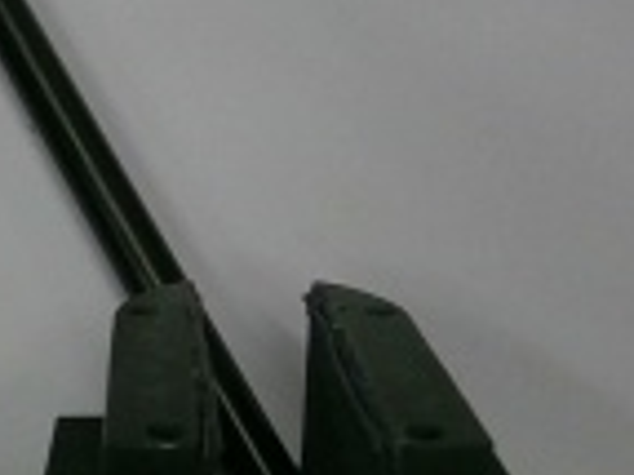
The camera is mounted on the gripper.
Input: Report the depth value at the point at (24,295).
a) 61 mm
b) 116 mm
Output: b
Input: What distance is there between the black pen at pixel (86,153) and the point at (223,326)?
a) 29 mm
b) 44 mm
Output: a
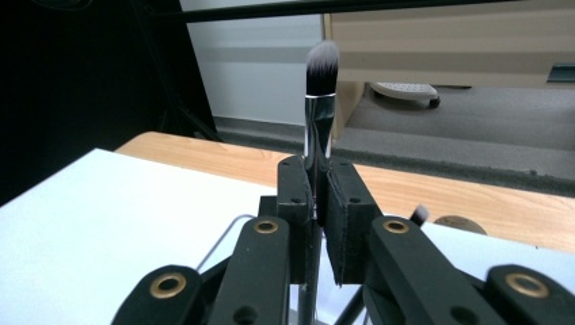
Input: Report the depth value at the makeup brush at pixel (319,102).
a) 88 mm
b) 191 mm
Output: a
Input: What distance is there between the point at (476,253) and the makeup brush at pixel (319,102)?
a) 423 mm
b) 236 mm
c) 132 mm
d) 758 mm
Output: b
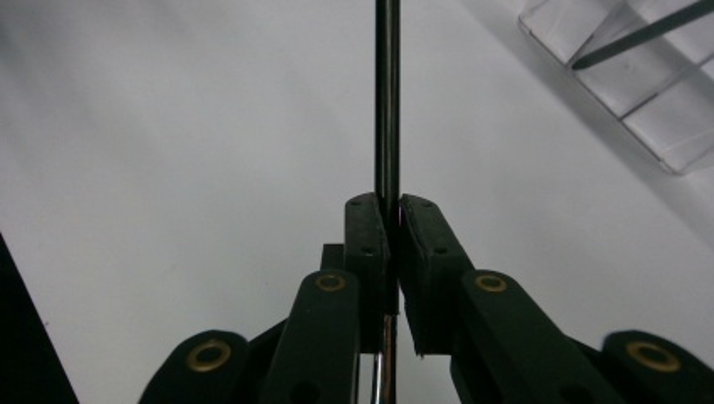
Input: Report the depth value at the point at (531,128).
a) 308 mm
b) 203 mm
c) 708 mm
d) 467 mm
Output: b
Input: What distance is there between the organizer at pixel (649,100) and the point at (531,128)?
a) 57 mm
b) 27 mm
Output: a
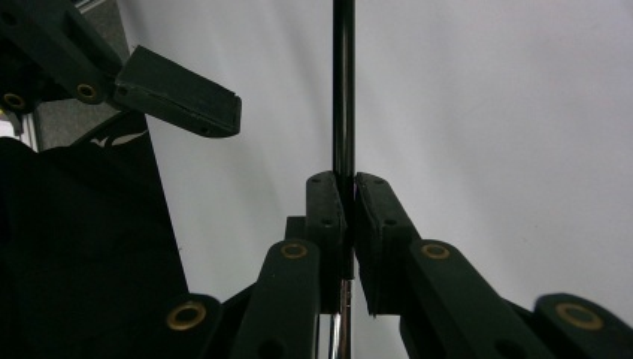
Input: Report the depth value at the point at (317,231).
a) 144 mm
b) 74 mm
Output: b
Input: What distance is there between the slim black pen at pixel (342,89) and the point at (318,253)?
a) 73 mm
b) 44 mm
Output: b
